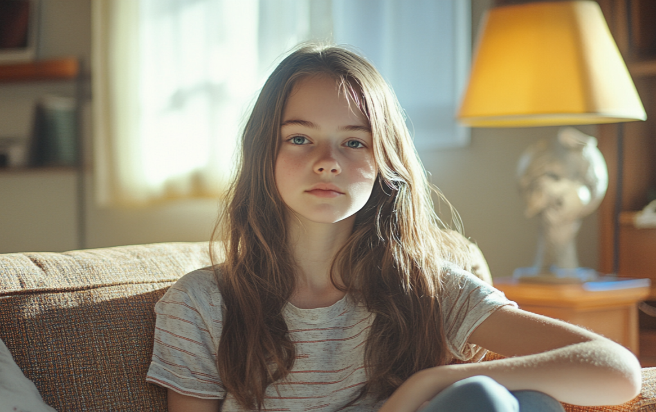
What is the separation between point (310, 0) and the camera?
2318 millimetres

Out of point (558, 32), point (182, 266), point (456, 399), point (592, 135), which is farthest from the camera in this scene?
point (592, 135)

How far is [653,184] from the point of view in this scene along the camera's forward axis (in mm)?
2004

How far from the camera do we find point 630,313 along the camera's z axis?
5.54 feet

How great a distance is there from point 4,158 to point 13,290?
6.84 feet

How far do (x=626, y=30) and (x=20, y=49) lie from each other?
7.84ft

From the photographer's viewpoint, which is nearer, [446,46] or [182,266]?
[182,266]

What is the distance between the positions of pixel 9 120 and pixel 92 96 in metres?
0.47

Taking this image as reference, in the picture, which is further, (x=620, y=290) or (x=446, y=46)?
(x=446, y=46)

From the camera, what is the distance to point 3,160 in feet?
8.95

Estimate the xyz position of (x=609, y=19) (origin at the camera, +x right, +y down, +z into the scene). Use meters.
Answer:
(0.89, -0.59, 1.99)

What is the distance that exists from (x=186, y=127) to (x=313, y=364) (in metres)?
1.65

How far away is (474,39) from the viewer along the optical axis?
92.0 inches

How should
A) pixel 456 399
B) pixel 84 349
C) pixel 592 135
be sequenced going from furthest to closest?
pixel 592 135
pixel 84 349
pixel 456 399

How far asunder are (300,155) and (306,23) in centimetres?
150

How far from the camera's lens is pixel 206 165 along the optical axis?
2.41 m

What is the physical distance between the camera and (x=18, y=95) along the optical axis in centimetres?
282

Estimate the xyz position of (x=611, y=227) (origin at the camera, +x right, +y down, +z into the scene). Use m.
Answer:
(0.88, 0.07, 1.96)

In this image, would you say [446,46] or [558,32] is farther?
[446,46]

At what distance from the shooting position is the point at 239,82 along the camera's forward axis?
2373 mm

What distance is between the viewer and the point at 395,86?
7.69 feet

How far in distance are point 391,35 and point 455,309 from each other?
1.56 metres

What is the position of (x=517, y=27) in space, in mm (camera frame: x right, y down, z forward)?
(496, -469, 1655)
